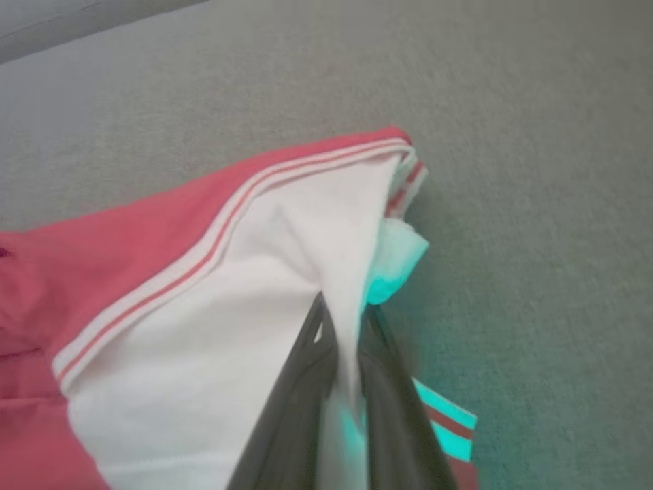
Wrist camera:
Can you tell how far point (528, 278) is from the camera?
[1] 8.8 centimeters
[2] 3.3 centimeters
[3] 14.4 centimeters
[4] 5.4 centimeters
3
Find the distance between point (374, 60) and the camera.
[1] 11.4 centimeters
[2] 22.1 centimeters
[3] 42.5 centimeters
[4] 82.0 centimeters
2
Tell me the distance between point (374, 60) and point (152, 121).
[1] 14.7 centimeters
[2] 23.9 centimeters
1
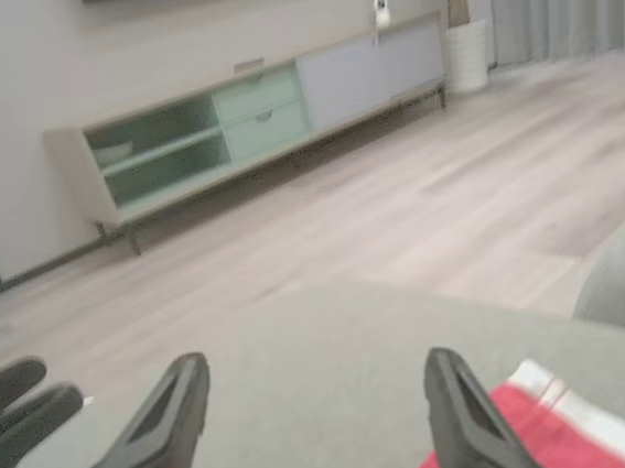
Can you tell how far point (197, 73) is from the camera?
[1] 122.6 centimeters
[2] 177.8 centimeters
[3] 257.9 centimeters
3
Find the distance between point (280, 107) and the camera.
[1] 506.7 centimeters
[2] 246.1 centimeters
2
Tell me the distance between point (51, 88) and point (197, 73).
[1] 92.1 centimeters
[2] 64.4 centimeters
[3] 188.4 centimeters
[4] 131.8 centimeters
2
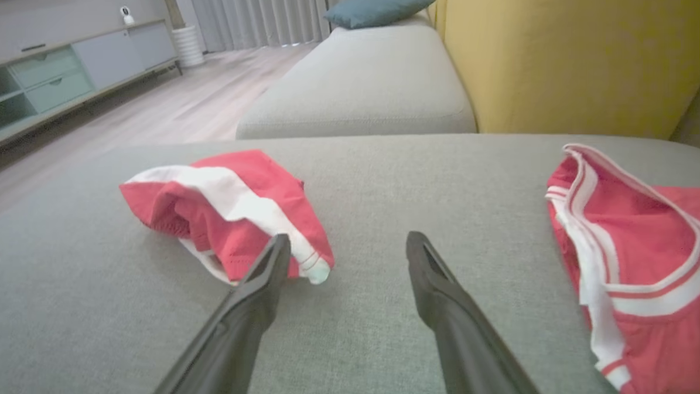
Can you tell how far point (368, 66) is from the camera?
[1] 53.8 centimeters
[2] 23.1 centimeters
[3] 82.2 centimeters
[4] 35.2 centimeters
3
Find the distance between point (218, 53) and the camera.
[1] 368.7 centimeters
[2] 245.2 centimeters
1
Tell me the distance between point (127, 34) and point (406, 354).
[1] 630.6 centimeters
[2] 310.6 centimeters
2
